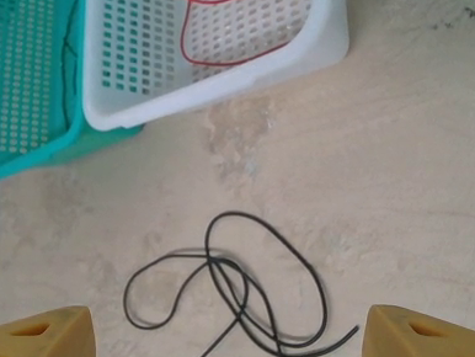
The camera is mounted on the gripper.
To push the white basket at x=139, y=81 aside, should the gripper travel along the right or left part of the frame?

Left.

If you push the white basket at x=139, y=81 toward the centre of the photo, on which side of it are you, left or right?

Left.

